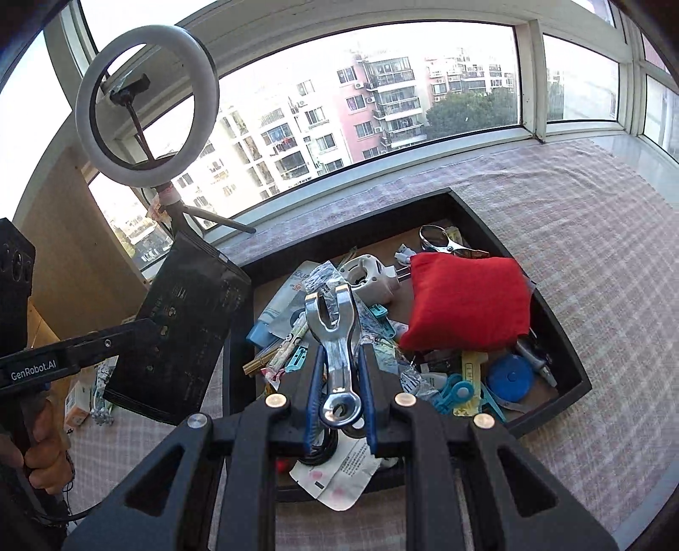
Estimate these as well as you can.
Question: Would you say the point at (382, 102) lies more than 59cm from where the camera is?
(A) No (B) Yes
Answer: A

Question: Does the point at (408, 423) fall at a range of less than 3.3cm from the camera?
(A) Yes (B) No
Answer: B

Question: Checking: how far is the point at (514, 138) from the point at (152, 314)?
(A) 74cm (B) 48cm
Answer: A

Question: As seen in the photo, which lies farther from the camera: the point at (467, 381) or the point at (514, 138)?
(A) the point at (467, 381) (B) the point at (514, 138)
Answer: B

Question: Where along the depth axis is the point at (530, 191), counting from the camera?
(A) 36cm (B) 22cm
Answer: A

Question: Along the viewing direction, how far away is the point at (180, 278)?
(A) 16cm (B) 42cm (C) 67cm (D) 26cm
Answer: A

Question: what depth is the point at (152, 314) at
(A) 90cm (B) 27cm (C) 49cm (D) 14cm
Answer: D

